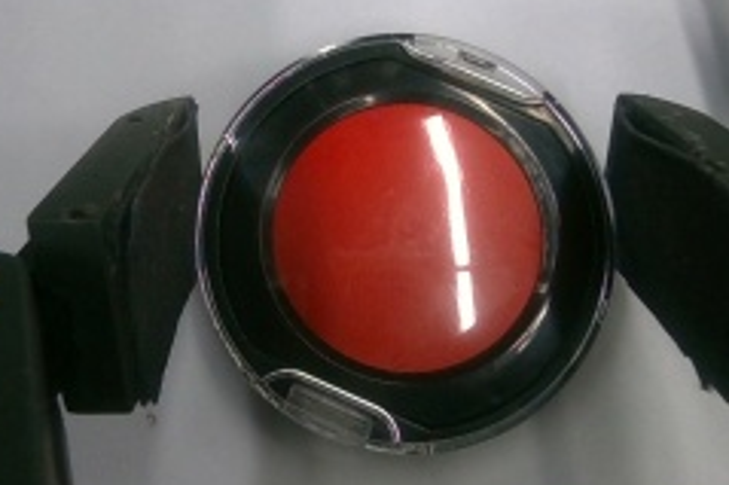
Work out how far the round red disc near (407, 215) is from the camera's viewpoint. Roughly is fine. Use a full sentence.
Seen from the camera, the round red disc near (407, 215) lies at a depth of 9 centimetres.
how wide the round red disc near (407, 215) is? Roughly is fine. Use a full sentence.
The real width of the round red disc near (407, 215) is roughly 4 centimetres.
